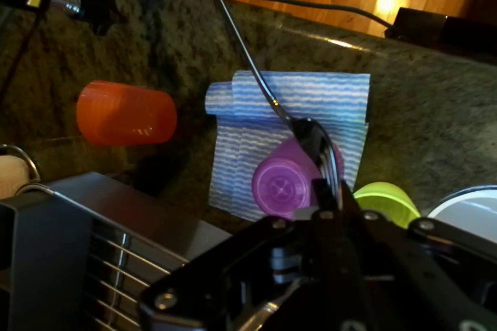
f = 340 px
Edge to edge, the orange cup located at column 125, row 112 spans 0.068 metres.
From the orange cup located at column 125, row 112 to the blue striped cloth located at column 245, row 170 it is 0.141 metres.
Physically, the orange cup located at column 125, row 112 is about 0.104 metres in length.
